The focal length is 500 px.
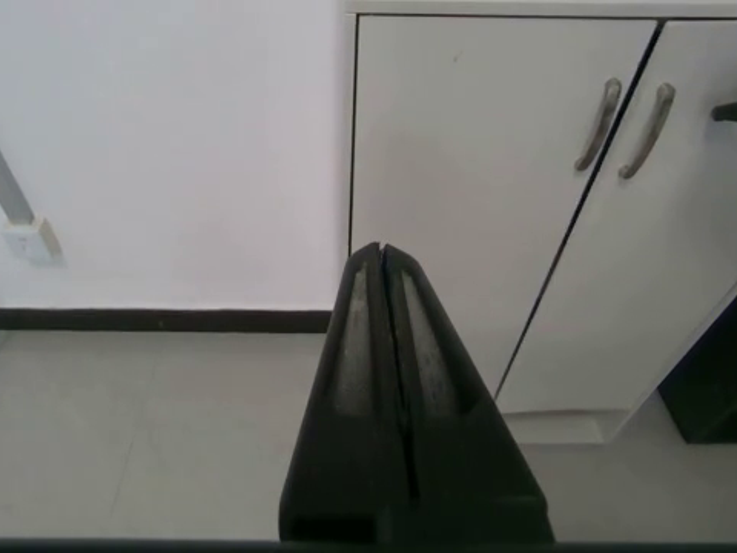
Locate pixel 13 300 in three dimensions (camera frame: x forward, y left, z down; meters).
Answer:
(0.995, 0.731, 0.049)

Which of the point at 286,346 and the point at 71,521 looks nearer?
the point at 71,521

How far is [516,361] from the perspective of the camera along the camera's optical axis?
0.752 m

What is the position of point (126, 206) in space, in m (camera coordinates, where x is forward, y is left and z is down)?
(0.846, 0.416, -0.120)

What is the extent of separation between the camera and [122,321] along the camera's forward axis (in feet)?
3.409

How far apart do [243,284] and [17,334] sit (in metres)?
0.522

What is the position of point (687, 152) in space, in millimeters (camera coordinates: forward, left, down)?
(504, -306, -119)

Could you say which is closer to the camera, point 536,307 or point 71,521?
point 536,307

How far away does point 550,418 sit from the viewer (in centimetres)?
94.9

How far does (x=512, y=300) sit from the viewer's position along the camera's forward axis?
651 mm

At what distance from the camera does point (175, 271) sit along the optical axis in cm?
95.8

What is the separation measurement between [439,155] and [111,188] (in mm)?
601

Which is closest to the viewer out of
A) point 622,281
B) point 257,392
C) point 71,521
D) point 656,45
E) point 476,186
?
point 656,45

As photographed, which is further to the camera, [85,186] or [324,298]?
[324,298]

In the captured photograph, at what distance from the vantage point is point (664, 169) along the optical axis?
518 millimetres

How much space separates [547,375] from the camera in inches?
30.85

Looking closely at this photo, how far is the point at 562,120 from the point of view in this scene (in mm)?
468

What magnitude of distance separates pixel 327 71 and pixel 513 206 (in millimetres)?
335

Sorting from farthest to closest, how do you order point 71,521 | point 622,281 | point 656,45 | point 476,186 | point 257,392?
point 257,392, point 71,521, point 622,281, point 476,186, point 656,45

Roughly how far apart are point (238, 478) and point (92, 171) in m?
0.575

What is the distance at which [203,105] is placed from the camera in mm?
732

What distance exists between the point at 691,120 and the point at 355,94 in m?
0.312

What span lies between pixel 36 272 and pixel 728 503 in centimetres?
134.1
